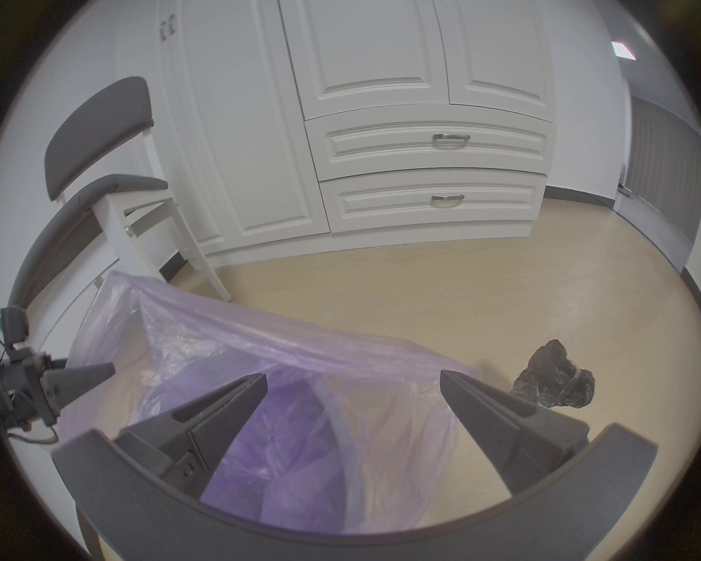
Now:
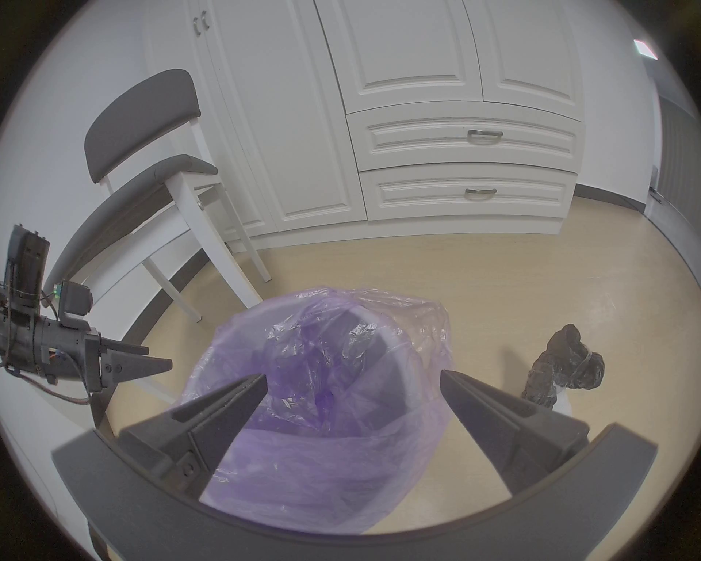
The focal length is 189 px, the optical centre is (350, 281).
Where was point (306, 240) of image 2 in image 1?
[268, 255]
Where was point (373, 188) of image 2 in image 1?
[334, 198]
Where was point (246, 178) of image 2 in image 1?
[203, 191]
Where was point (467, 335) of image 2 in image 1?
[440, 353]
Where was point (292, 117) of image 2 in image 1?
[249, 125]
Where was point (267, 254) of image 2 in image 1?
[227, 271]
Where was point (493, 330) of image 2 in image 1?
[468, 344]
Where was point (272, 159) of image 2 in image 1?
[229, 170]
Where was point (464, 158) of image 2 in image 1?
[429, 164]
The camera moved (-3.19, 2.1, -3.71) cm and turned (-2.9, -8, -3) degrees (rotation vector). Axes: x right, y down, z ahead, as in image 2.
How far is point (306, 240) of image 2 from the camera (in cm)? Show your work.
Same point in image 1: (268, 255)
Lens distortion: small
Corrected for the turn = (268, 255) rotated by (2.9, 8, 3) degrees = (299, 243)
Parallax in x = 299 − 306 = -7 px, too small to triangulate
Depth ≈ 81.3 cm
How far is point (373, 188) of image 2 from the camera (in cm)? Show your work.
Same point in image 1: (334, 198)
Lens distortion: small
Corrected for the turn = (334, 198) rotated by (2.9, 8, 3) degrees = (365, 186)
Parallax in x = 365 − 373 = -8 px, too small to triangulate
Depth ≈ 59.0 cm
